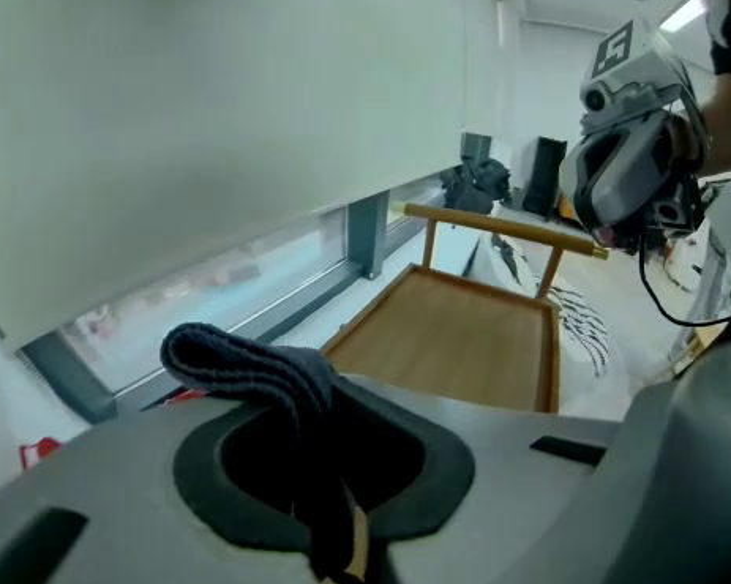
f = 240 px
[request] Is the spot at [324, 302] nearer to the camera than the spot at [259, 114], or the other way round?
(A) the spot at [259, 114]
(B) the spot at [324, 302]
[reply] A
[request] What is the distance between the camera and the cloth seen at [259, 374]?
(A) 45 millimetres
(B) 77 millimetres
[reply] B
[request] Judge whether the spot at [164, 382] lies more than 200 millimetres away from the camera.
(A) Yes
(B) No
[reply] A
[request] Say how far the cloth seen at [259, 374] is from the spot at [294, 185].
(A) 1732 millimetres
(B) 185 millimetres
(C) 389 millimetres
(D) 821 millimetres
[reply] C
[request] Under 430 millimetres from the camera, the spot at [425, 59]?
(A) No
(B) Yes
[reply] A
